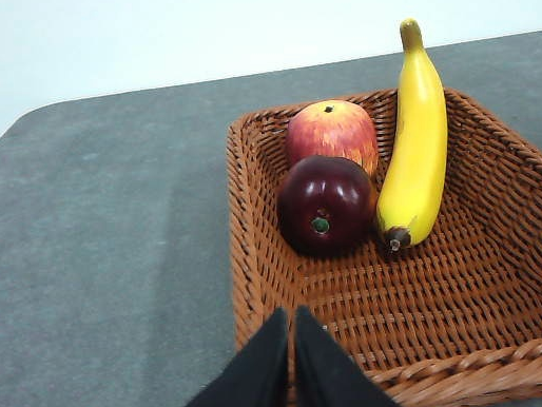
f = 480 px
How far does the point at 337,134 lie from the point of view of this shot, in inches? Roughly 13.2 in.
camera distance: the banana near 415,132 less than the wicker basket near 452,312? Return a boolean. False
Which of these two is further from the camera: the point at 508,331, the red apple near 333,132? The red apple near 333,132.
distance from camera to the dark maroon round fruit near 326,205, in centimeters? Roughly 29.0 cm.
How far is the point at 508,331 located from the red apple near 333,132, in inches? Roughly 6.6 in.
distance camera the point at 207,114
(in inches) Roughly 23.4 in.
